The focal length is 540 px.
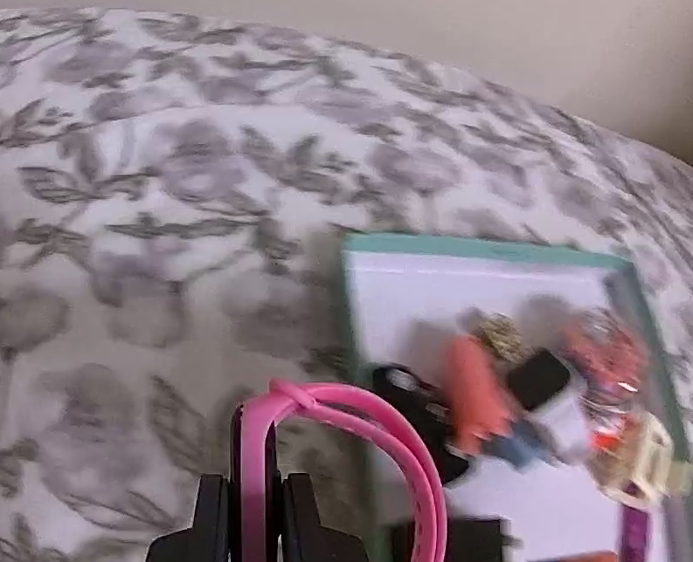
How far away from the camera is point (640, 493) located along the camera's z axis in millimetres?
282

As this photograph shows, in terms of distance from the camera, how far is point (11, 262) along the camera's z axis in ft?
0.90

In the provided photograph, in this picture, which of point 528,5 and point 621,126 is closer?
point 528,5

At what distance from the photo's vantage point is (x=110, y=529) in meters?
0.22

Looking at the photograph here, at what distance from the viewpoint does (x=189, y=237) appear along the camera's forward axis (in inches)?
12.15

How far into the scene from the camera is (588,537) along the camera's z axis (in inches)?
10.84

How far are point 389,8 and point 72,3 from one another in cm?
30.0

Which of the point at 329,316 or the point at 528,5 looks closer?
the point at 329,316

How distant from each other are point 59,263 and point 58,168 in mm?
79

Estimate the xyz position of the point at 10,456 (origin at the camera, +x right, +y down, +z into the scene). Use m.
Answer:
(-0.166, 0.085, 0.218)

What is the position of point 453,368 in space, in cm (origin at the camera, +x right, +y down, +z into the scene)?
(5.6, 4.4, 27.5)

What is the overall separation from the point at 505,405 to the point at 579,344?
0.08 m

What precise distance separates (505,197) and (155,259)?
26.2cm

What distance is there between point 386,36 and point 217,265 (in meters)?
0.31

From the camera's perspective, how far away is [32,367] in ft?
0.81

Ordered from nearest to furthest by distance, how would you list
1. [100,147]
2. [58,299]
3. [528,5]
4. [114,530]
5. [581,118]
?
[114,530] < [58,299] < [100,147] < [528,5] < [581,118]

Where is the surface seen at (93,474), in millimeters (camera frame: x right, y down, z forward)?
(-121, 93, 227)

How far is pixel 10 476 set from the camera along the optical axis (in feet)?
0.70

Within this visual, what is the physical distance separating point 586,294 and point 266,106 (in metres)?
0.27

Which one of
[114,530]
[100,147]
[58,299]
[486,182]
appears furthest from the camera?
[486,182]

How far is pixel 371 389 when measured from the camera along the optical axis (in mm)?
260

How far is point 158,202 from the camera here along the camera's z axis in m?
0.32

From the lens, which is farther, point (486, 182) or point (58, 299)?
point (486, 182)
